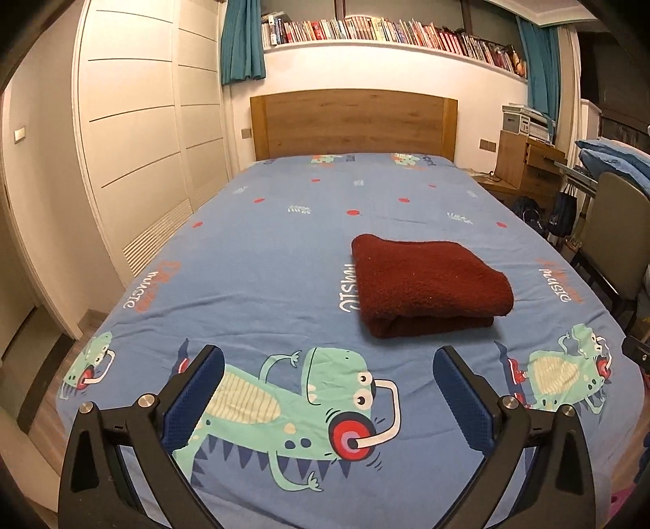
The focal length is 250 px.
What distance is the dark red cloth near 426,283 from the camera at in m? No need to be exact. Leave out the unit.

0.37

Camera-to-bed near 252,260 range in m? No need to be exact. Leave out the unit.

0.59

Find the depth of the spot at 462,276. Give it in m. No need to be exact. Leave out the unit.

0.39

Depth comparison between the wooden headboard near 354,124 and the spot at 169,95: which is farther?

wooden headboard near 354,124

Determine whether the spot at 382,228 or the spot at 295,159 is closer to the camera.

spot at 382,228

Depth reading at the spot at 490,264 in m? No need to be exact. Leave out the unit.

0.54

